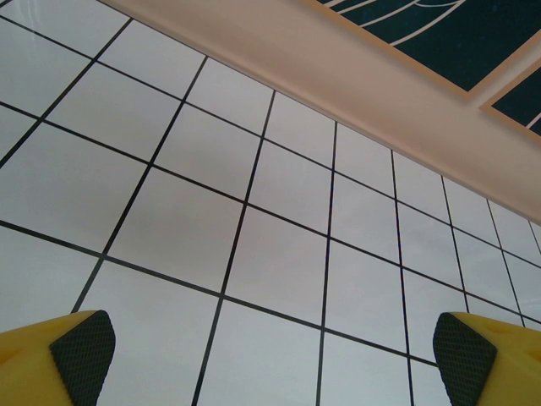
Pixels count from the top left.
Which is farther away in this picture, the surface at <358, 172> or the surface at <73, 101>?
The surface at <358, 172>

Is the surface at <334, 121> more remote from the camera than the surface at <116, 251>? Reply YES or NO.
YES

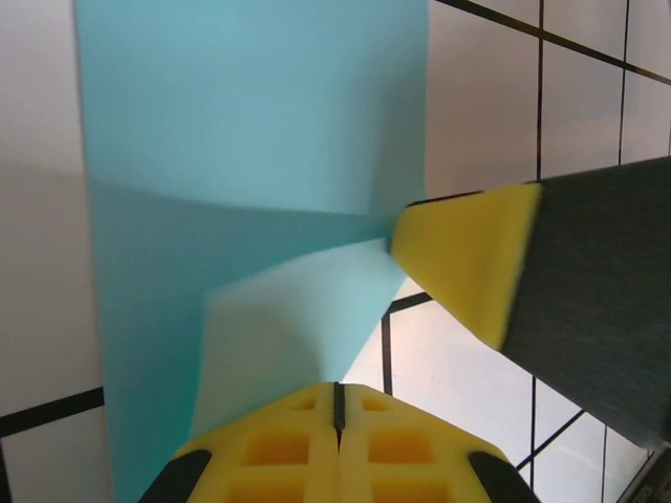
Which is farther away in this picture, the surface at <564, 439> or the surface at <623, 446>?
The surface at <623, 446>

Is the surface at <458, 182> more remote from the camera than the surface at <654, 40>? Reply YES or NO.
NO

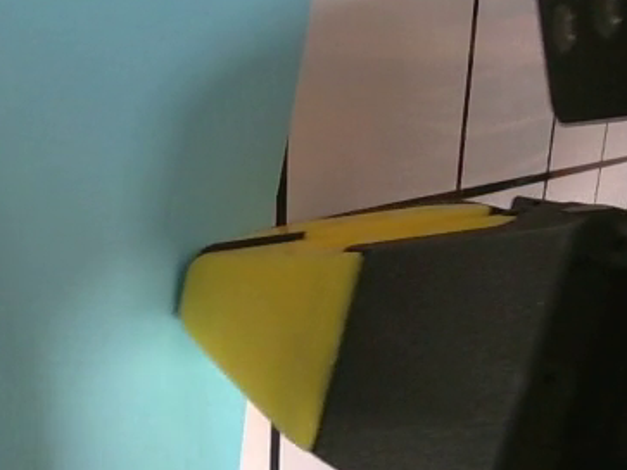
Which is farther away in this picture, the surface at <228, 222> or the surface at <31, 82>?
The surface at <228, 222>

Is the surface at <525, 50> more remote from the camera than the surface at <365, 342>? Reply YES or NO.
YES

